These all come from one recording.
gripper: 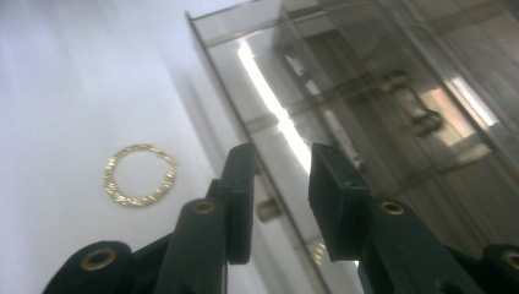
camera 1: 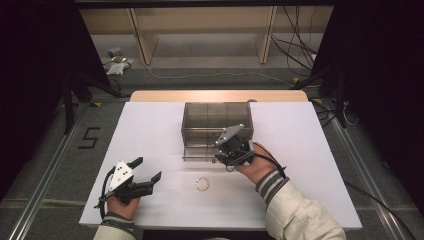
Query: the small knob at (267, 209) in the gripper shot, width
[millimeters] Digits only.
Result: 11
